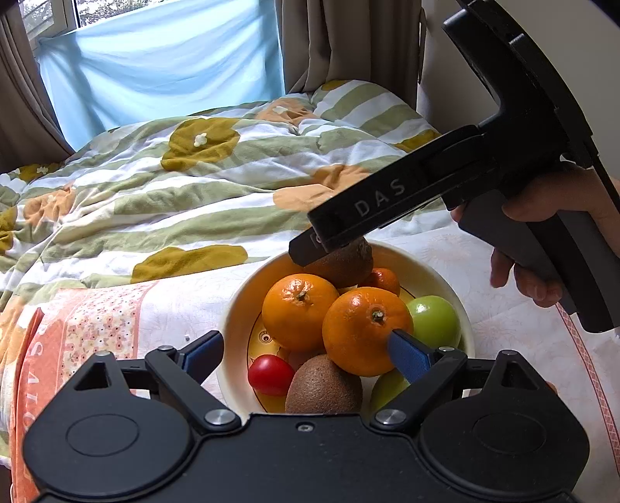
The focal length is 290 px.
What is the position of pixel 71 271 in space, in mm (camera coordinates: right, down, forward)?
(-604, 8, 565)

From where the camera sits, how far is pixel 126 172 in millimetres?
750

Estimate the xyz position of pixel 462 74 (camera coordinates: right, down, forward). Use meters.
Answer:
(0.604, -0.746, 0.800)

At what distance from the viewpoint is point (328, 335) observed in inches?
7.06

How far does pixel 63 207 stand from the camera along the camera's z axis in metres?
0.665

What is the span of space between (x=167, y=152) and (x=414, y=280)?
32.95 inches

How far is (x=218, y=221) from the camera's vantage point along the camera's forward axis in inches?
23.33

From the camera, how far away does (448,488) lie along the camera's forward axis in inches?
1.48

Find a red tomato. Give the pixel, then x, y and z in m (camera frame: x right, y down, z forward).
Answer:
(270, 375), at (-0.025, 0.076, 0.196)

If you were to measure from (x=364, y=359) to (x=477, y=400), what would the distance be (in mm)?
108

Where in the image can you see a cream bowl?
[233, 329]

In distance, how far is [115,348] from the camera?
240mm

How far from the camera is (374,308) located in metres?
0.170

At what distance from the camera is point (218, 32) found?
0.925m

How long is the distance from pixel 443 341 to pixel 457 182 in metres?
0.130

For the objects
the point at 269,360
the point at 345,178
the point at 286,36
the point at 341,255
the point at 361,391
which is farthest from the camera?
the point at 286,36

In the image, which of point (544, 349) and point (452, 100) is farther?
point (452, 100)

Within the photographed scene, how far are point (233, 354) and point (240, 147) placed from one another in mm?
643

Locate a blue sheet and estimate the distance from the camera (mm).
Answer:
[163,65], 964 mm

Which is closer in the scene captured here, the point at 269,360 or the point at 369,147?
the point at 269,360
